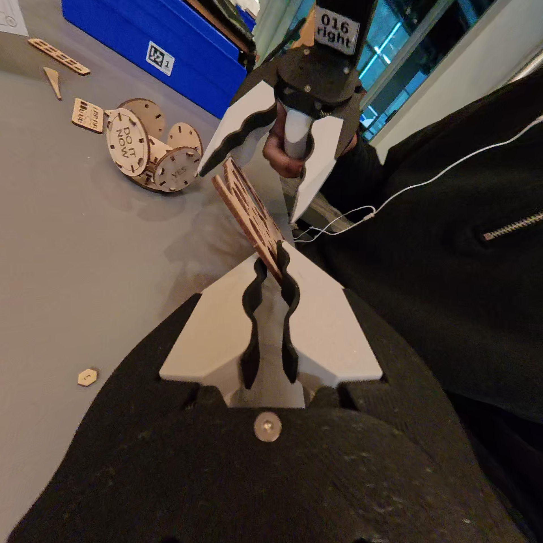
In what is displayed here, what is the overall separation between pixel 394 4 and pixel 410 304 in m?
6.278

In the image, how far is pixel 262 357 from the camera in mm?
195

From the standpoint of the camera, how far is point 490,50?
213.6 centimetres

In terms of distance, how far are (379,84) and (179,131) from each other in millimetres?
4430

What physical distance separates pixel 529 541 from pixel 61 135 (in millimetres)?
489

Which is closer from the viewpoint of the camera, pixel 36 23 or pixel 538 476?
pixel 538 476

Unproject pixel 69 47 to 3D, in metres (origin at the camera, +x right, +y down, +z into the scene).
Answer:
(-0.278, -0.308, 0.313)

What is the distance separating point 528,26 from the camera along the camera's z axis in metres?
2.030

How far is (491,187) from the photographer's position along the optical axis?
0.672 feet

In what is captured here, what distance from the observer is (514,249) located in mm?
183

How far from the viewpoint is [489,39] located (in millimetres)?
2085

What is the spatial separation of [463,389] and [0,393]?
11.41 inches

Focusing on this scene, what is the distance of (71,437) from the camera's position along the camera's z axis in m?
0.108

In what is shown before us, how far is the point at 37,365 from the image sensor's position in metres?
0.115

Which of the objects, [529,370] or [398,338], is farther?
[529,370]

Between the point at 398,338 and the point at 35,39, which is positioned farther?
the point at 35,39

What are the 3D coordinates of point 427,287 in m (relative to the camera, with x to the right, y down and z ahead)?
(0.154, 0.016, 0.224)

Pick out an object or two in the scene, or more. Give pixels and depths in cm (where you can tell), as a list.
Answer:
- wooden drum assembly (147,147): 19.3 cm
- blue bin (147,38): 37.8 cm
- thin wooden cut-out sheet (247,205)
- grey table (73,249): 15.9 cm
